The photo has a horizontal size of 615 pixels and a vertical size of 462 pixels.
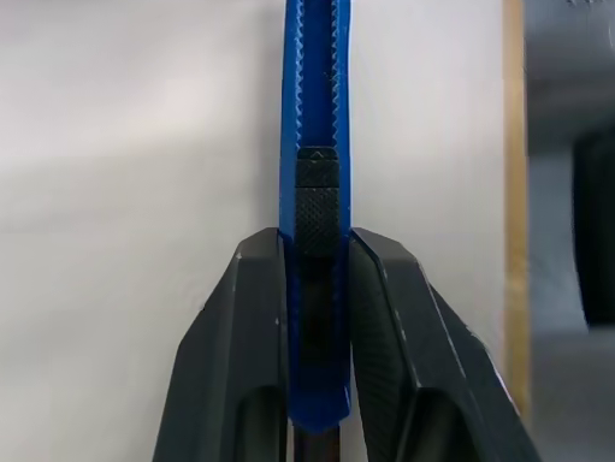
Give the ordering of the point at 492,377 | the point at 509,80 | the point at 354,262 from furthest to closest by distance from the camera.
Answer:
1. the point at 509,80
2. the point at 354,262
3. the point at 492,377

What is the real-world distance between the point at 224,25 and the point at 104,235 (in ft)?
0.198

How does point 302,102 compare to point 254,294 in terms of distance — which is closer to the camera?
point 254,294

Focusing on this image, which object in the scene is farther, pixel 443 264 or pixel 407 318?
pixel 443 264

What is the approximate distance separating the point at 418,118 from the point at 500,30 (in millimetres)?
32

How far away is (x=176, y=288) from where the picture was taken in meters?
0.101

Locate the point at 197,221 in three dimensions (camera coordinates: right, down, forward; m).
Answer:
(-0.025, -0.002, 0.106)

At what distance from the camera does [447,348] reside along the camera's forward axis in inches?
2.55

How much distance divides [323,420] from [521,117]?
80 millimetres

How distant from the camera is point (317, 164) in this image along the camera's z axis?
94 mm

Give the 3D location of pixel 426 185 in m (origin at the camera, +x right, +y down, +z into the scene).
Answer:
(0.026, -0.010, 0.107)

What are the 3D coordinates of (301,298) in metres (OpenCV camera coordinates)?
(-0.001, 0.013, 0.089)

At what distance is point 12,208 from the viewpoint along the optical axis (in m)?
0.105

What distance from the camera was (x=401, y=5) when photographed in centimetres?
12.0

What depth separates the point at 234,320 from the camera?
0.216 feet

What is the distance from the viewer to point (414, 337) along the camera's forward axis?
6.5cm

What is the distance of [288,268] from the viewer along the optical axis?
0.296 ft

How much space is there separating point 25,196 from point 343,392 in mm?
82

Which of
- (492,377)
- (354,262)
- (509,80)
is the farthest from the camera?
(509,80)

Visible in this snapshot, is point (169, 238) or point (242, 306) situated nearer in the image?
point (242, 306)

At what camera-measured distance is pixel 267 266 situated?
7.5cm

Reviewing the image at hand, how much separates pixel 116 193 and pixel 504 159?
0.088 m

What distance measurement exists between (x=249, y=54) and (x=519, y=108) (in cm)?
6.6
